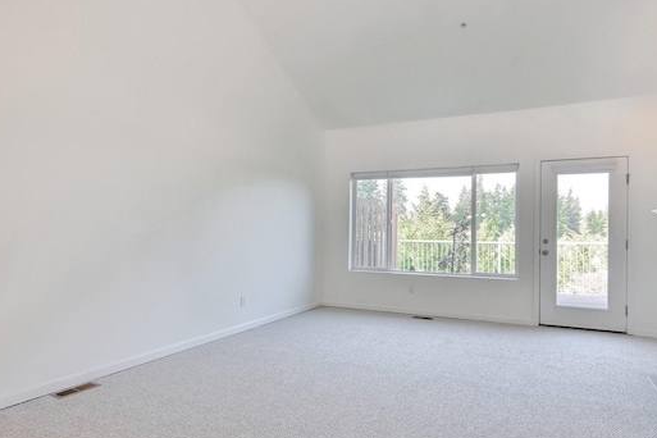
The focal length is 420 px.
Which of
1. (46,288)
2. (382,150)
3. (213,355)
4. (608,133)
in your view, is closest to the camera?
(46,288)

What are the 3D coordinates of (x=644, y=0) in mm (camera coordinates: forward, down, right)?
(3503, -1912, 2772)

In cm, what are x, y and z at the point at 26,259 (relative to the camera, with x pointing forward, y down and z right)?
(287, 27, -198)

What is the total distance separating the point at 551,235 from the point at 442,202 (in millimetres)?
1416

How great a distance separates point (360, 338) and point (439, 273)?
69.6 inches

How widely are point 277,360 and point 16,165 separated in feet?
7.72

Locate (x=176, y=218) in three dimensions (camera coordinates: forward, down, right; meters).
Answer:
(3.97, 0.00, -1.41)

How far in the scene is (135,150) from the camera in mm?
3614

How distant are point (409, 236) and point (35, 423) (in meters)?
4.46

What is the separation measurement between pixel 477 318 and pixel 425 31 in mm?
3433

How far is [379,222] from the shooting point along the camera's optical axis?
601 centimetres

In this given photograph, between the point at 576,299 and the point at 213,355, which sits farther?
the point at 576,299

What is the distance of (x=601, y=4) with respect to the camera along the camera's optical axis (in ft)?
11.9

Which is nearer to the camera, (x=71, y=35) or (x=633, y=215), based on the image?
(x=71, y=35)

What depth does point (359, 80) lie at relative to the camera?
5.19 metres

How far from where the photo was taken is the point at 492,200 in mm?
5230

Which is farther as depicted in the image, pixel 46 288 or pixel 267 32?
pixel 267 32

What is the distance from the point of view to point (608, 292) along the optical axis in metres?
4.49

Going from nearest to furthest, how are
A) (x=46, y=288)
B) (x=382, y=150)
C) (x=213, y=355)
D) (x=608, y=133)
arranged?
(x=46, y=288)
(x=213, y=355)
(x=608, y=133)
(x=382, y=150)

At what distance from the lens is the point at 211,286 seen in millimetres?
4335

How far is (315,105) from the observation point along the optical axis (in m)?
5.86

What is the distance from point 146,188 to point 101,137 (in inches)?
21.2

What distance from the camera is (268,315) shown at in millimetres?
5088
